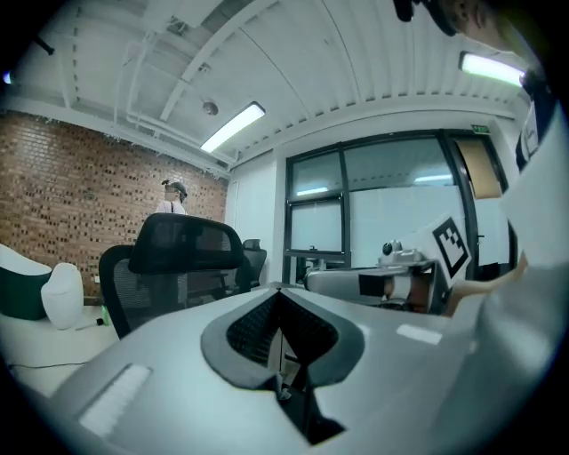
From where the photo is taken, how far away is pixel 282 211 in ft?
6.99

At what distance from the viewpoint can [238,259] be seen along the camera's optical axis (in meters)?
0.47

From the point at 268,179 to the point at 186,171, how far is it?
1.57 meters

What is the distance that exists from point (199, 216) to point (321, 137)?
2.51 meters

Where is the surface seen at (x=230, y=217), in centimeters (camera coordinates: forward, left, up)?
(264.2, 100.8, 16.8)

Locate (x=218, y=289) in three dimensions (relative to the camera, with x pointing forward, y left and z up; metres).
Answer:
(0.424, 0.218, -0.226)

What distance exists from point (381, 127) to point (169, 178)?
3.38 m

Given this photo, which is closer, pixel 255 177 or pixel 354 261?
pixel 354 261

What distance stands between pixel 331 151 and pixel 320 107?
713 mm

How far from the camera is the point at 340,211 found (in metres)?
1.76

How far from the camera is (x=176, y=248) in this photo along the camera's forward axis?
1.052 ft

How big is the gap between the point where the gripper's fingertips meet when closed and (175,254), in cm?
36.9

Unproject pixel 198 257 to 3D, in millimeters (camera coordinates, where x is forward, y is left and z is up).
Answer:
(378, 255, -100)

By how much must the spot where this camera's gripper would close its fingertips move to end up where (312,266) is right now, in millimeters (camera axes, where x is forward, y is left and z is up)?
(1794, -467, -547)

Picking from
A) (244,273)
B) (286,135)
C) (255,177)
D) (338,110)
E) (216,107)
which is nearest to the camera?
(244,273)

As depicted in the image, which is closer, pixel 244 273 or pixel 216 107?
pixel 244 273

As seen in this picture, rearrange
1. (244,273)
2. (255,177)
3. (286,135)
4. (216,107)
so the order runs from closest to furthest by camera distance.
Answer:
(244,273)
(216,107)
(286,135)
(255,177)

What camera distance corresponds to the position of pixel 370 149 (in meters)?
1.62

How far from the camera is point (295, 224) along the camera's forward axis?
84.17 inches

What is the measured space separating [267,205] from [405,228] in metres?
1.95

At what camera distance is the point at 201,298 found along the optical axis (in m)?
0.37

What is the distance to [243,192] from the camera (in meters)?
2.52

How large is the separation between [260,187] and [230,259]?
196.9 cm

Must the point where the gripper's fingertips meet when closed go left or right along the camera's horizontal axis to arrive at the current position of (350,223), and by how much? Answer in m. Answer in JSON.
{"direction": "right", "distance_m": 0.945}

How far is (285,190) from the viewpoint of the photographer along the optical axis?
2256 mm

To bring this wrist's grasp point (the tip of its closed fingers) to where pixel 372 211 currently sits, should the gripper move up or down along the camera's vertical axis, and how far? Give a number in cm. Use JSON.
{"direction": "up", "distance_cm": 23.1}

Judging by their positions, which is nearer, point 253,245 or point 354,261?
point 354,261
